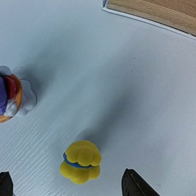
What is the distance between the camera and the small yellow toy located at (81, 161)? Give it in centimetres. Tell me briefly. Answer: 11.8cm from the camera.
distance camera the spot at (173, 114)
Give it in centimetres. Tell me briefly. Answer: I'd estimate 16.9cm.
Could you estimate how far the spot at (127, 114) is from the camera? Give it in centimetres. Tell me briefly. Answer: Roughly 17.0cm.
Can you measure the spot at (180, 7) to the small yellow toy located at (81, 161)? Give it in centimetres. Tell me briefly. Answer: Roughly 20.3cm.
How far is the spot at (37, 56) from where the picture was taken? Give it in centimetres. Tell me briefly. Answer: It's 18.6cm away.
What depth does the camera see the spot at (76, 129) at? Give it in centimetres. Tell me briefly. Answer: It's 16.8cm away.
i need the depth for the spot at (193, 101)
Give it in centimetres. Tell me briefly. Answer: It's about 17.2cm away.
How far is the spot at (96, 90) from me, looking through this camera? Give it in centimetres. Tell me briefly. Answer: I'd say 17.6cm.
